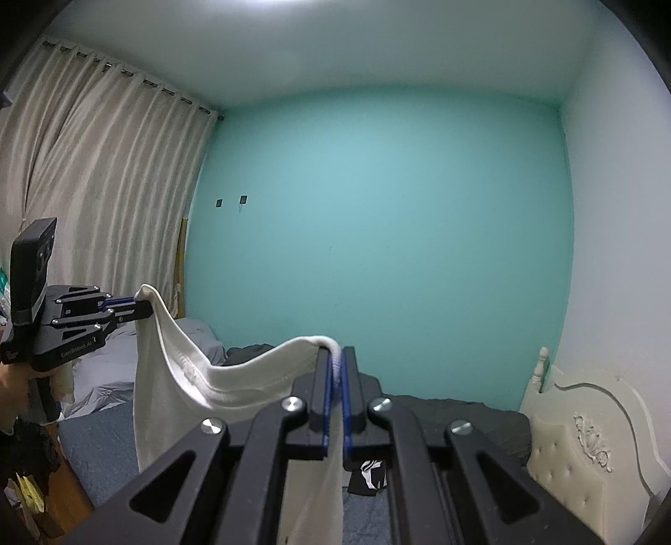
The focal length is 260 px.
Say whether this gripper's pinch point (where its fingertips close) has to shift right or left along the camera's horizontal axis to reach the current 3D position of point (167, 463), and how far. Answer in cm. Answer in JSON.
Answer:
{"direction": "left", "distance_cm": 4.8}

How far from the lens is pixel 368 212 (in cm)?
148.3

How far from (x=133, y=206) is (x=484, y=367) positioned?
2.64m

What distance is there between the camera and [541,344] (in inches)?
42.79

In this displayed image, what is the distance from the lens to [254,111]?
183.7 cm

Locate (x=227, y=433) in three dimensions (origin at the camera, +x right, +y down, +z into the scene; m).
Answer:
(-0.034, 0.046, 0.066)

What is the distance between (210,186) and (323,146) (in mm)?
1101

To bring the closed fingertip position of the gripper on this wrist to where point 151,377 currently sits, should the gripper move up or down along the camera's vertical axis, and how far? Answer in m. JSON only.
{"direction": "down", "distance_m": 0.050}

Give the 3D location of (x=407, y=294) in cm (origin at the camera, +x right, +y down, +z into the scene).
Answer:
(40.1, 4.9, 140.1)

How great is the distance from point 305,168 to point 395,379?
1.49 meters

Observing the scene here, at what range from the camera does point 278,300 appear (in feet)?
5.60

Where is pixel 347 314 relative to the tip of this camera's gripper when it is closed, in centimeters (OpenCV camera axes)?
(7.2, 13.5, 140.1)

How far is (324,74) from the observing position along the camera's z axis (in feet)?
4.74

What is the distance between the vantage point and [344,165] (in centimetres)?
153.3

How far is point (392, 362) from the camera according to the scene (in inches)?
56.24

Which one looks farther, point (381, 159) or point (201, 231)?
point (201, 231)

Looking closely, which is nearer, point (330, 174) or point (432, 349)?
point (432, 349)

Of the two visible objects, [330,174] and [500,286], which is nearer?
[500,286]

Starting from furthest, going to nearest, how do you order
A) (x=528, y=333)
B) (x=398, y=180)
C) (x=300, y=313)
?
(x=300, y=313), (x=398, y=180), (x=528, y=333)

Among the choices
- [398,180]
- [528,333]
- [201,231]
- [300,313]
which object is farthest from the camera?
[201,231]

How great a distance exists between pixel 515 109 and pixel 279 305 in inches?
83.58

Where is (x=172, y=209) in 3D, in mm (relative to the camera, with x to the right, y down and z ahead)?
(-1413, -661, 1850)

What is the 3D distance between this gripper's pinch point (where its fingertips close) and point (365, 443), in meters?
0.06

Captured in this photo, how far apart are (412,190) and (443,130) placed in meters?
0.48

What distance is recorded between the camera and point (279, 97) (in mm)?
1754

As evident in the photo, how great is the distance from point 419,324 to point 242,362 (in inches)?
41.56

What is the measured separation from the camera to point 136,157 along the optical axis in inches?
54.30
